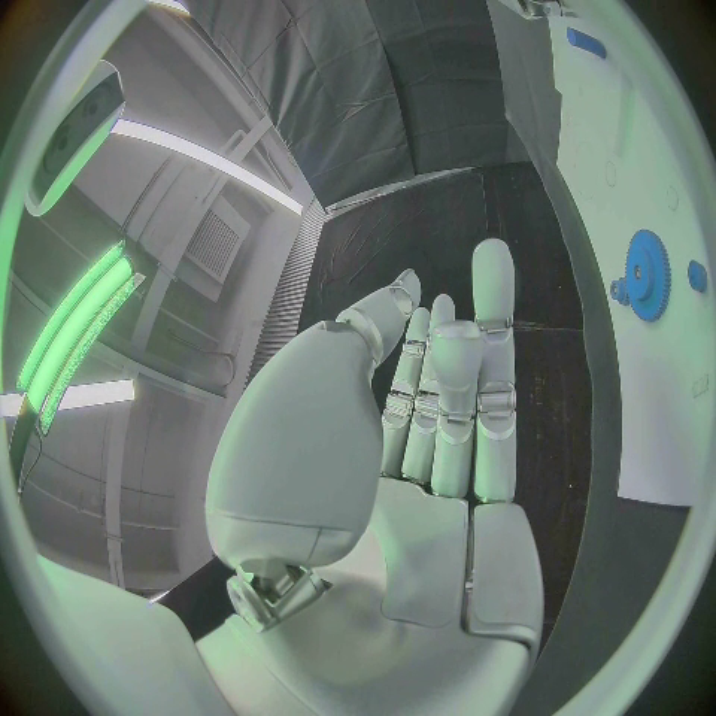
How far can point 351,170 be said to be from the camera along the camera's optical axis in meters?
1.002

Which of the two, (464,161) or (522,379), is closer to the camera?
(522,379)

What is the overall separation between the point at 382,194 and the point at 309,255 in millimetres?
572

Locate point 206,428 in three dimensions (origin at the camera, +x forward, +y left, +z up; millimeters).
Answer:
(1230, 1176, -419)

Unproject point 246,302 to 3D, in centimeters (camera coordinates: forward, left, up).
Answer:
(156.5, 100.1, 40.5)

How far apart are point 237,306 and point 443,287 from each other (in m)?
1.663

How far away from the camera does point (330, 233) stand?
1220 mm

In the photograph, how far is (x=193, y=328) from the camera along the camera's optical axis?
134.1 cm

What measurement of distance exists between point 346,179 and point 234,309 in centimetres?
128.5

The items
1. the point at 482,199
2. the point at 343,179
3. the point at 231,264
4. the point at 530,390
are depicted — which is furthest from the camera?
the point at 231,264

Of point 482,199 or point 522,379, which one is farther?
point 482,199

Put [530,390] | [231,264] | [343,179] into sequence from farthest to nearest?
[231,264]
[343,179]
[530,390]

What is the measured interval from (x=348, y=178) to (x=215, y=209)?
123.5 cm

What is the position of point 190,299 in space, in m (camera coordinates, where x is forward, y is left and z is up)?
(1.309, 1.446, 0.411)

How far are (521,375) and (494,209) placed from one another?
60.7cm

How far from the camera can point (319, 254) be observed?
120.2cm

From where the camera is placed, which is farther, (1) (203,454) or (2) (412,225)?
(1) (203,454)

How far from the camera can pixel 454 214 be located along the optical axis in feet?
2.620

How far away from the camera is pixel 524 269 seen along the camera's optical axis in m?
0.607

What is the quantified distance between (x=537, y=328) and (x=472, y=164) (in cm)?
80.5

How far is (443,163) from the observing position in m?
0.860

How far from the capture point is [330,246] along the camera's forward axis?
1.174 meters

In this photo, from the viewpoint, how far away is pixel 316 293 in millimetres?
1101
